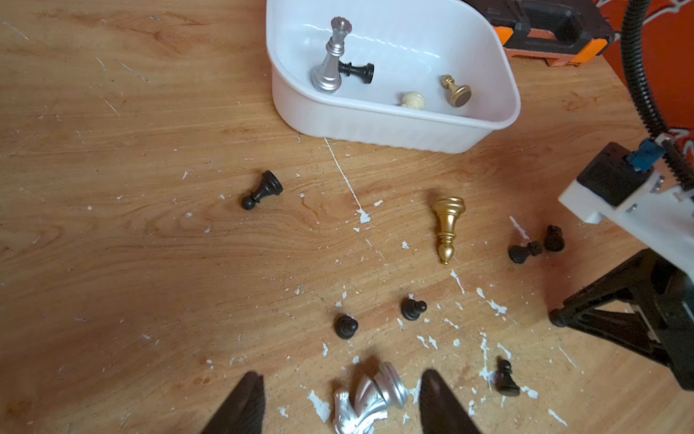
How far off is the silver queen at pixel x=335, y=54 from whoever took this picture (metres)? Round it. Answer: Approximately 0.28 metres
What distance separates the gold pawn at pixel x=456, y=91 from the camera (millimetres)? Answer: Approximately 356 millimetres
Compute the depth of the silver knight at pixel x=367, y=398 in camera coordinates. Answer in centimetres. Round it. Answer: Approximately 21 centimetres
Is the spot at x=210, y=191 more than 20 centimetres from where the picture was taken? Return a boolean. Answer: True
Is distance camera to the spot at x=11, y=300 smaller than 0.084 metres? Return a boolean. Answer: False
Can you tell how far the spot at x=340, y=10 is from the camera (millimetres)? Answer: Approximately 332 millimetres
